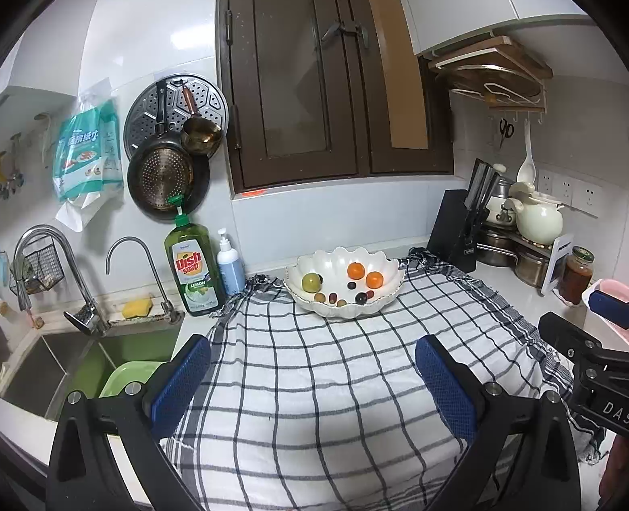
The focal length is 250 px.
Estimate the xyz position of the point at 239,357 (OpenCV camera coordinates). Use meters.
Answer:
(-0.143, 0.193, 0.428)

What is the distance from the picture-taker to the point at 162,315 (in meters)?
0.588

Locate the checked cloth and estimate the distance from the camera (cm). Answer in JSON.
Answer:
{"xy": [337, 374], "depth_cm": 38.3}

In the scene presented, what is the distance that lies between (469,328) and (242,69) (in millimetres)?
866

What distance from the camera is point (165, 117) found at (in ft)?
1.525

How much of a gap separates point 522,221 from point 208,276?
2.766ft

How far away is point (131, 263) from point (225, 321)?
0.370m

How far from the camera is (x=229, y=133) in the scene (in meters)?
0.591

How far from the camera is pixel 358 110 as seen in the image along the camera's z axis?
25.63 inches

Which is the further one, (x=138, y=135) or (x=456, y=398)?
(x=138, y=135)

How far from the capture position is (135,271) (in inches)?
23.67

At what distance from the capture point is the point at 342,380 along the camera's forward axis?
37.0cm

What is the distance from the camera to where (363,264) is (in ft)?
2.219

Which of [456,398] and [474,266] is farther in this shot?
[474,266]

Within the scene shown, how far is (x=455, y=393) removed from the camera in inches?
2.79

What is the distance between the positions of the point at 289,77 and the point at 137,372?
0.982 m

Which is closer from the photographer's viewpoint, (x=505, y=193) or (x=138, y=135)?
(x=138, y=135)

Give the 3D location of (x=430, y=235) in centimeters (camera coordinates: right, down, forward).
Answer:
(40.2, -7.2, 79.5)
